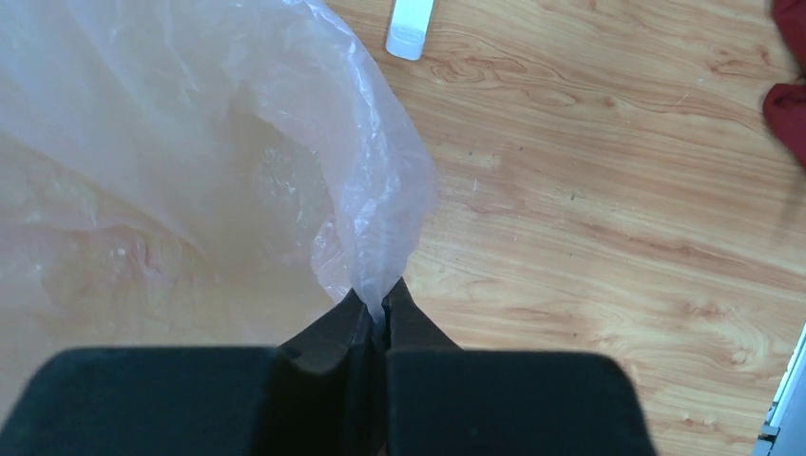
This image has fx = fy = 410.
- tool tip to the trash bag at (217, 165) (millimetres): 267
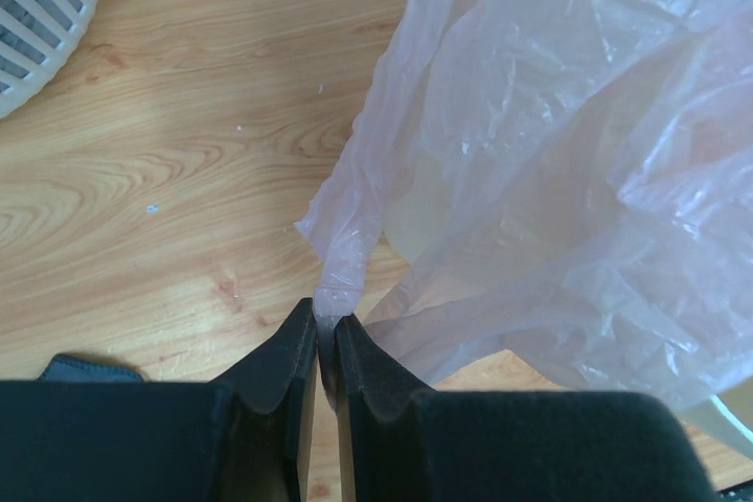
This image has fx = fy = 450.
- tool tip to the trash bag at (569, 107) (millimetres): 202
